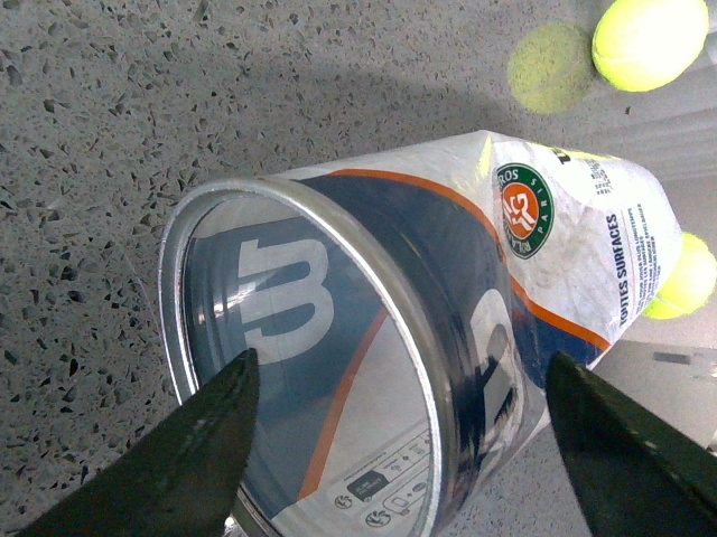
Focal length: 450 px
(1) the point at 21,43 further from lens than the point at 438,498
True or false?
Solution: True.
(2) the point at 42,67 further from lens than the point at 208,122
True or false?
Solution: False.
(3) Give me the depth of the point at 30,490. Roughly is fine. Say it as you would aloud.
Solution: Nine centimetres.
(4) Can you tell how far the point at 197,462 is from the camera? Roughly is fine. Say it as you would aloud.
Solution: Seven centimetres.
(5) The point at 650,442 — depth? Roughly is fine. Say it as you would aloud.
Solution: Seven centimetres.
